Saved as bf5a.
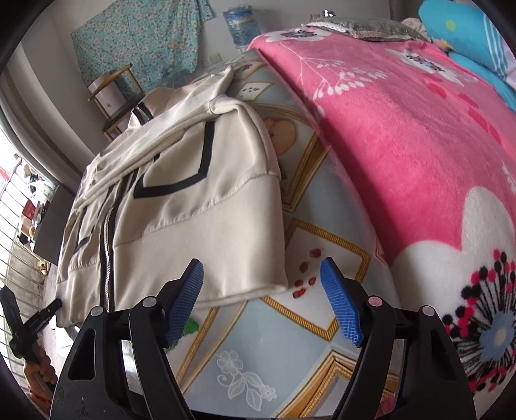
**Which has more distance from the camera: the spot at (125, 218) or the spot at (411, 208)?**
spot at (125, 218)

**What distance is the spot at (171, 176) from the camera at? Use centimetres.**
24.1

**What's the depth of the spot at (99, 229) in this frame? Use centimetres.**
22.9

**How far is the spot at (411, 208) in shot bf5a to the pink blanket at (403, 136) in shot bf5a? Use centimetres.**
7.5

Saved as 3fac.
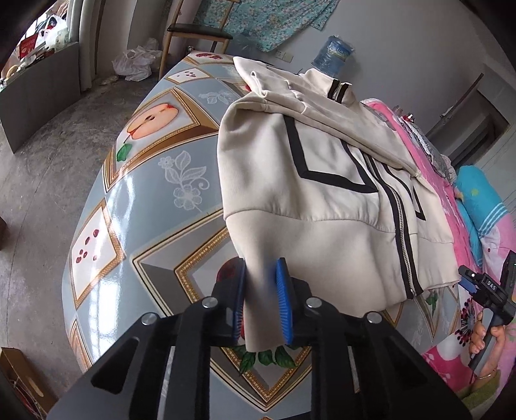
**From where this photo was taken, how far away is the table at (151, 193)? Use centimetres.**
13.1

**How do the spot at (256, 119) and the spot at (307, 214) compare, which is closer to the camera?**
spot at (307, 214)

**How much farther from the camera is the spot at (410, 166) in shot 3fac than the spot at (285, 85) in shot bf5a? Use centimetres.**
7.6

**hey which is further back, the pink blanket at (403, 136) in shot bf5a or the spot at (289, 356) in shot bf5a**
pink blanket at (403, 136) in shot bf5a

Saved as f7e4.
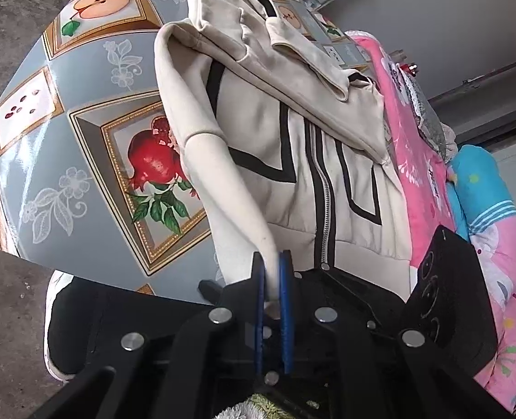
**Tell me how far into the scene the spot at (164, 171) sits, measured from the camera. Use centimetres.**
21.3

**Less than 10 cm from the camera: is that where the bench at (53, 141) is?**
no

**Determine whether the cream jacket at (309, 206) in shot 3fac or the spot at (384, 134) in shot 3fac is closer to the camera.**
cream jacket at (309, 206) in shot 3fac

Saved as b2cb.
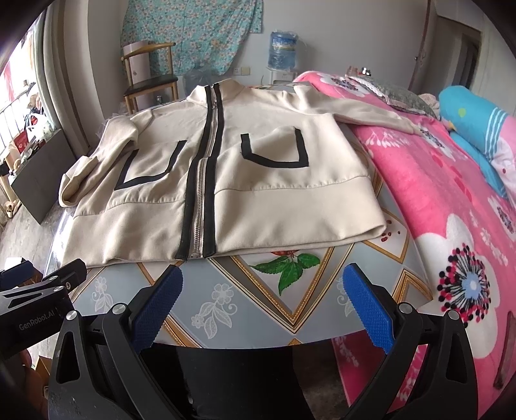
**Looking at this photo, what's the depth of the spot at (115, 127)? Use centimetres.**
35.5

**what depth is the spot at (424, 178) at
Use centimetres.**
28.5

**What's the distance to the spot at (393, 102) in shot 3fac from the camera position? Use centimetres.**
161.1

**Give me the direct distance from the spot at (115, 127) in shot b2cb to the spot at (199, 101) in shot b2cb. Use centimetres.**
24.8

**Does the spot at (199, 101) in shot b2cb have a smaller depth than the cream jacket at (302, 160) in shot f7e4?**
no

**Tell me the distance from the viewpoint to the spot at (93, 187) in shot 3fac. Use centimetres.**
14.7

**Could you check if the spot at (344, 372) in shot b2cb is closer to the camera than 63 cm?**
yes

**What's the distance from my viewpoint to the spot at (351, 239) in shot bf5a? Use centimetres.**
13.3

